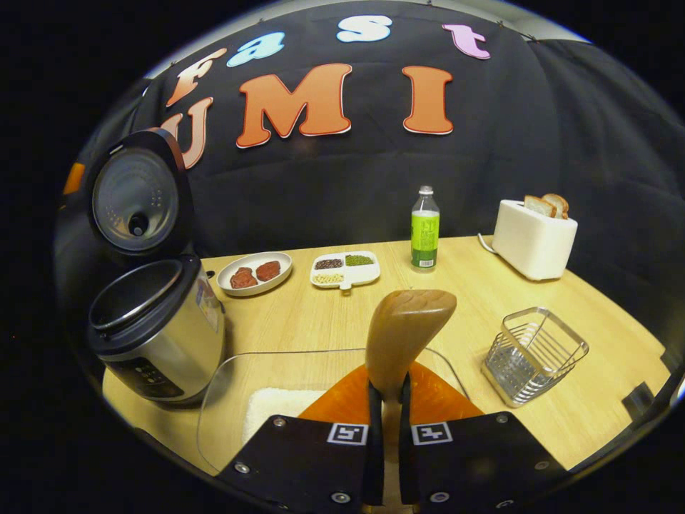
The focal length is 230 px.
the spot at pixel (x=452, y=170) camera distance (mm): 610
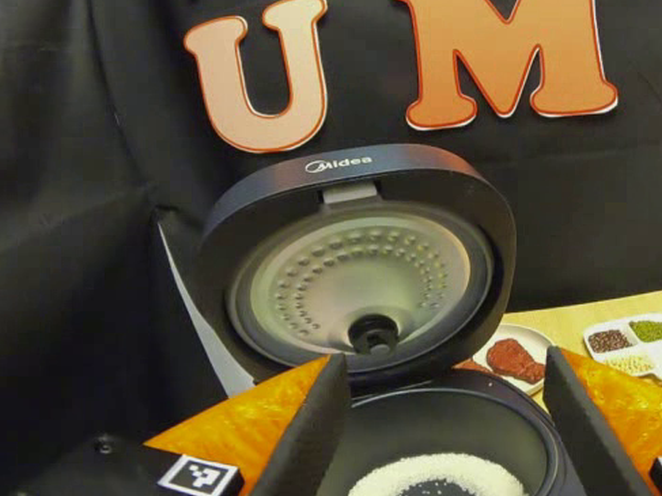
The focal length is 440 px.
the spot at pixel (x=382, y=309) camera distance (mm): 343
